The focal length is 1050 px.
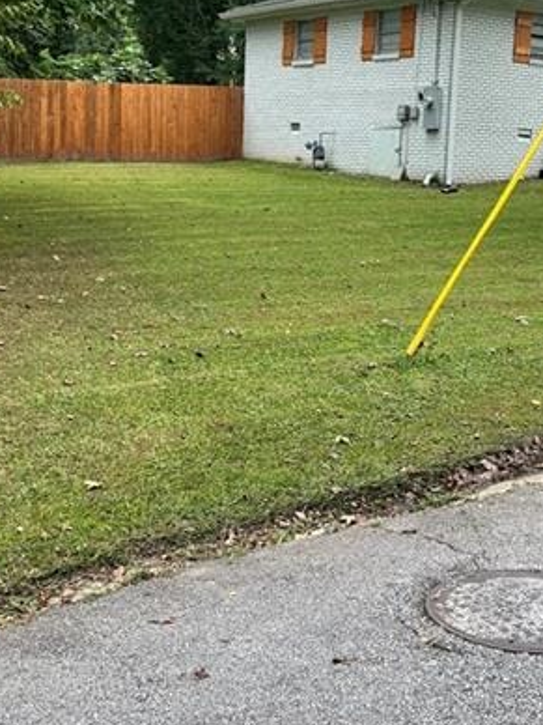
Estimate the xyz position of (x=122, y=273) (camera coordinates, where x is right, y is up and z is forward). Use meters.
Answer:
(-1.24, 0.75, 8.83)

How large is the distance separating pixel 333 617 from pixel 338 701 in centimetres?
48

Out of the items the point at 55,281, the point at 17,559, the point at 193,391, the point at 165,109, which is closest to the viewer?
the point at 17,559

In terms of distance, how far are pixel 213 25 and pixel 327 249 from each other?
23.8m

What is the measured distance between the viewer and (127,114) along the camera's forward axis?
2236 cm

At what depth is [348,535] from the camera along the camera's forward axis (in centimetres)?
393

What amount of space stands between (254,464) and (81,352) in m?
2.12

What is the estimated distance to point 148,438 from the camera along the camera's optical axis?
478 centimetres

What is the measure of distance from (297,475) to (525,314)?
3627mm

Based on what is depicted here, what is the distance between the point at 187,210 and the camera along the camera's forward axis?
525 inches

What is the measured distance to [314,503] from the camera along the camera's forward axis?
4145 mm

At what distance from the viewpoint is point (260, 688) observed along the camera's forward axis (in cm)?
286

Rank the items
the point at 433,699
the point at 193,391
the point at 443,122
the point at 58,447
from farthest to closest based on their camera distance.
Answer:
the point at 443,122, the point at 193,391, the point at 58,447, the point at 433,699

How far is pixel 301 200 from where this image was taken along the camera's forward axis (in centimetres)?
1470

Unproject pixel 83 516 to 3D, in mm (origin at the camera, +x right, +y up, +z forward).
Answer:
(-679, -555, 3936)

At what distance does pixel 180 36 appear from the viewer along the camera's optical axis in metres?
32.1

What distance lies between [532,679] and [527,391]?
286 cm

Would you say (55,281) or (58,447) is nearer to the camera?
(58,447)

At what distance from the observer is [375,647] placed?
3079 mm

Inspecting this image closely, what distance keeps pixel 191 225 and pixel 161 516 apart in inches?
326

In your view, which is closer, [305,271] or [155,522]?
[155,522]

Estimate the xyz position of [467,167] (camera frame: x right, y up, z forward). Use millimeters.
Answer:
(3394, 3383, 17761)
